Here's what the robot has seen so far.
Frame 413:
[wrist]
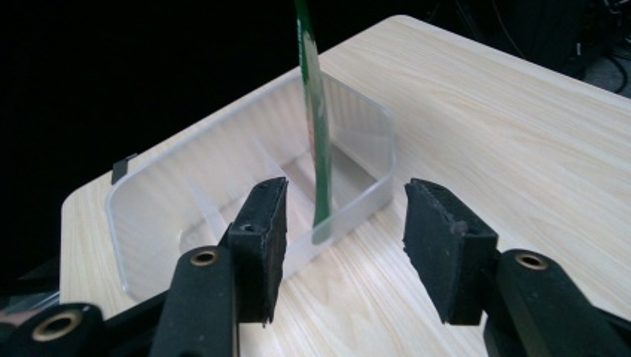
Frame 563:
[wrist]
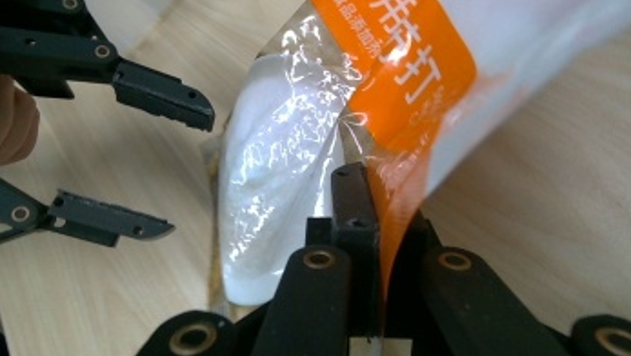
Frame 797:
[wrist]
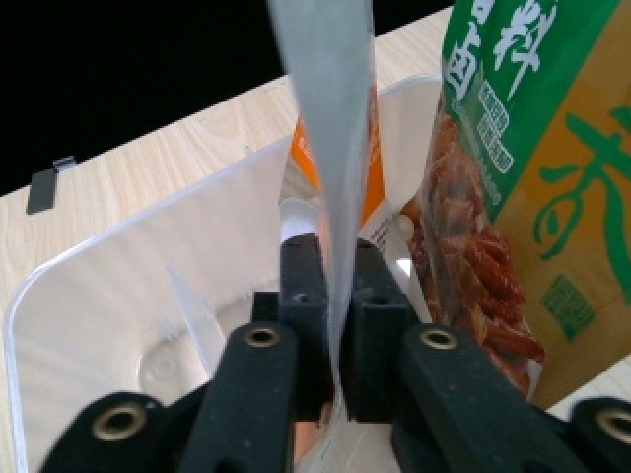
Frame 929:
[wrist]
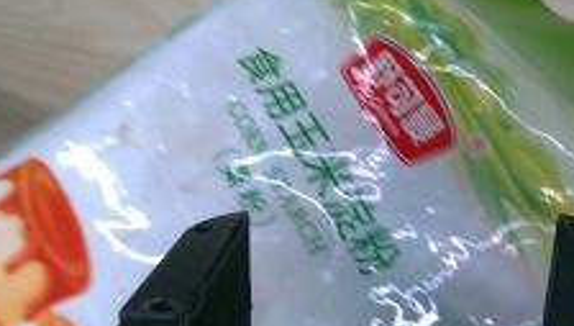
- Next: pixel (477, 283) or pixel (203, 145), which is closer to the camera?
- Pixel (477, 283)
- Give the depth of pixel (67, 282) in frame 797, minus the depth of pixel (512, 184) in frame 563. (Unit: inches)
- 2 inches
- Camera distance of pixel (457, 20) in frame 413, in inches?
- Roughly 51 inches
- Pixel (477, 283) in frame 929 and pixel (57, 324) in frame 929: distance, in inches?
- Roughly 4 inches
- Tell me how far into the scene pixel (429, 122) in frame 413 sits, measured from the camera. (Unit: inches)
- Roughly 15 inches
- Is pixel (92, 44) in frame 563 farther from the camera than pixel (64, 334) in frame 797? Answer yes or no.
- No
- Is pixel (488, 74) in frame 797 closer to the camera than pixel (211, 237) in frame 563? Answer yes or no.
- Yes
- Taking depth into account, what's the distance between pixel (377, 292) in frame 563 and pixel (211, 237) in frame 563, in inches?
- Roughly 5 inches
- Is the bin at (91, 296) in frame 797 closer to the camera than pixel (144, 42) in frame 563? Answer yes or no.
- Yes
